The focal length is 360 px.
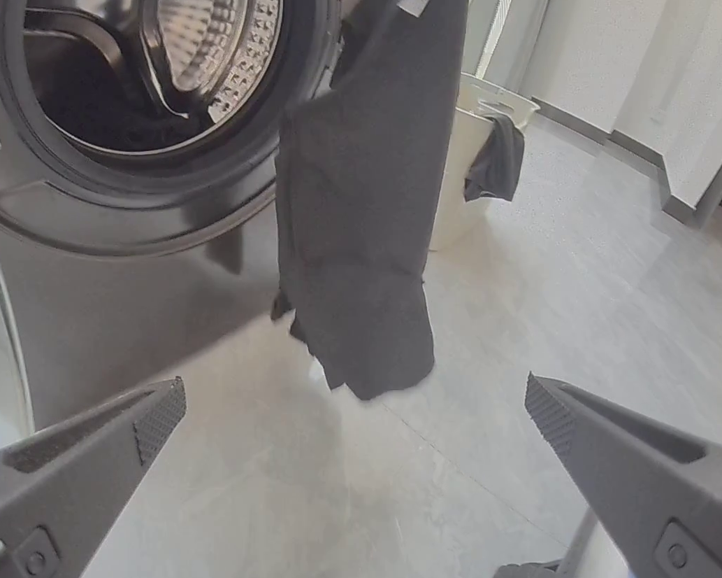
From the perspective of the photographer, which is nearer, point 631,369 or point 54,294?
point 54,294

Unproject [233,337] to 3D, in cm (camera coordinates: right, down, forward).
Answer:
(-18.9, 7.7, 53.6)

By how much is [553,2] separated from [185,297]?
254.6 centimetres

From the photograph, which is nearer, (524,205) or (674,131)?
(524,205)

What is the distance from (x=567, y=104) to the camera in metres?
2.016

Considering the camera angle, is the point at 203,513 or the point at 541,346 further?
the point at 541,346

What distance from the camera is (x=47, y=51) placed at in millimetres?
315

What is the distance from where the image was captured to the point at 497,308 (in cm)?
71.5

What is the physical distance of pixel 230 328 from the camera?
1.768ft

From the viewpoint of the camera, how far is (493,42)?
174.4cm

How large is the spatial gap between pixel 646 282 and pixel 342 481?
105.8 centimetres

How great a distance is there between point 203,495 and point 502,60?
7.836ft

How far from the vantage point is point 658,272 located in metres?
1.024

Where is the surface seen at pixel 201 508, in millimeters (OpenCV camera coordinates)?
(-171, 253, 369)

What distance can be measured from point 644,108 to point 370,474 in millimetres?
2806

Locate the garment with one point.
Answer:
[377,194]

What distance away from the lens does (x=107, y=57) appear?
1.223 ft

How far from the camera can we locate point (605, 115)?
1933 millimetres
